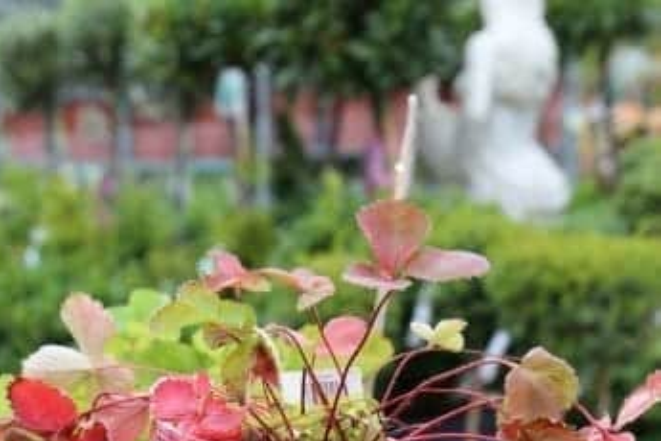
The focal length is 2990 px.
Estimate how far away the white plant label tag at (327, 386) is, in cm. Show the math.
Opposite edges: (280, 388), (363, 384)
True size ≈ 5.8 cm
Apparent size = √((363 - 280)² + (388 - 384)²) = 83 px
Depth = focal length × true size / apparent size = 2990 × 5.8 / 83 = 208.9 cm
